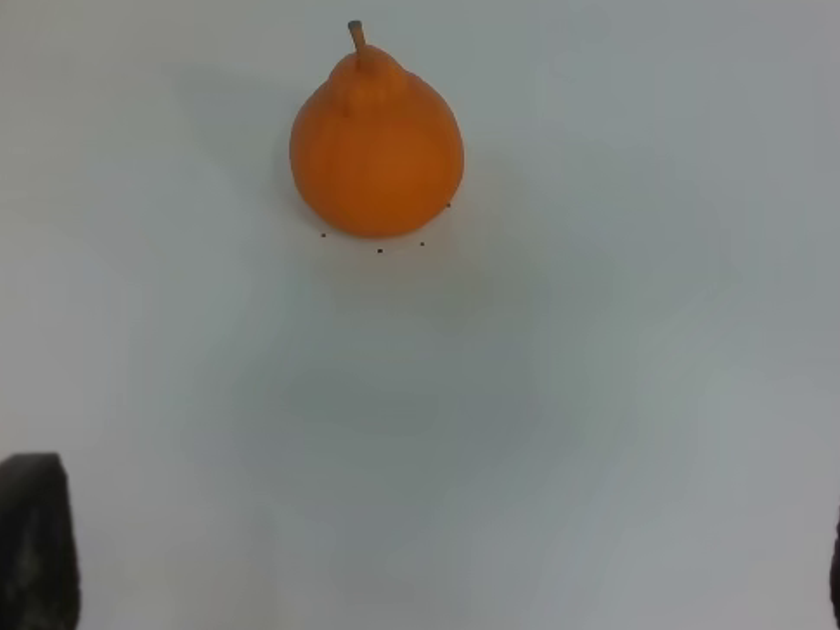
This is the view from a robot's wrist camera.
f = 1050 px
How far left or right of the fingertips is the orange?
Answer: left 11 millimeters
Robot self-check: advance 730 millimeters in gripper direction; still short of the orange?
Answer: no
